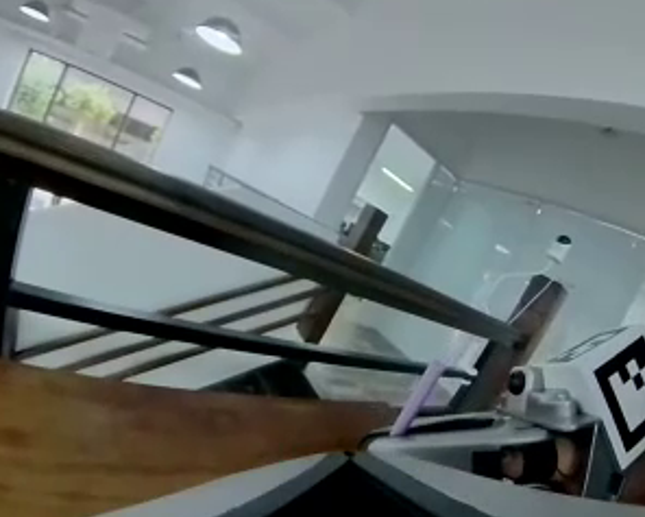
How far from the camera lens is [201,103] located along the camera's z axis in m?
5.329

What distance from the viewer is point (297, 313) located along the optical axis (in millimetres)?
2523

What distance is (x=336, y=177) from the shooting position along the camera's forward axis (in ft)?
11.161

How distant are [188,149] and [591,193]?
5820 millimetres

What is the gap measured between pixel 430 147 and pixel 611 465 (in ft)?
13.675

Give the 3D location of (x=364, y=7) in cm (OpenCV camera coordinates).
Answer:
(45.8, -298.9, 343.0)

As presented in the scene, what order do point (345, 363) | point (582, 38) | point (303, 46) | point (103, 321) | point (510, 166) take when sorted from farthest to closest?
point (303, 46), point (510, 166), point (582, 38), point (345, 363), point (103, 321)

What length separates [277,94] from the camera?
462.7cm

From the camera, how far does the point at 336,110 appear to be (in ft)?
11.826

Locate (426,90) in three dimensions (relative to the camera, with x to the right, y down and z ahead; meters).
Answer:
(0.750, -1.262, 2.266)

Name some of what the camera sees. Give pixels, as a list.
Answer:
- straw [415,395]

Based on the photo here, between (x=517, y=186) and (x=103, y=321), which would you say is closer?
(x=103, y=321)

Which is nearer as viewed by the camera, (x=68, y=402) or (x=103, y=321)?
(x=68, y=402)

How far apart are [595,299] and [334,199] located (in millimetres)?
2800

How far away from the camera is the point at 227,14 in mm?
4262

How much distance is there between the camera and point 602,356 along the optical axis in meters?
0.144

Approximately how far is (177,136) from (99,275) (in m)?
4.369

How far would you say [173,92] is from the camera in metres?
5.212
